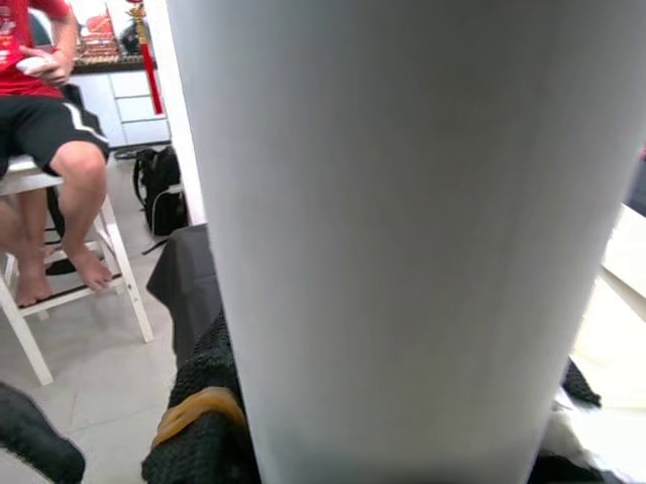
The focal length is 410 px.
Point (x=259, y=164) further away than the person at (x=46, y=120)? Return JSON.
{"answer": false}
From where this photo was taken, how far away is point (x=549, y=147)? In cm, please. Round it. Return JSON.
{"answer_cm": 4}
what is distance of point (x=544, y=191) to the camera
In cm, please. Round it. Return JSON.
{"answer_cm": 4}
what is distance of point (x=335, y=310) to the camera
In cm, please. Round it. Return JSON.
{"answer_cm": 5}
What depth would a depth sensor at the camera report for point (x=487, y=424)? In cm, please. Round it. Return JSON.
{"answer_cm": 6}
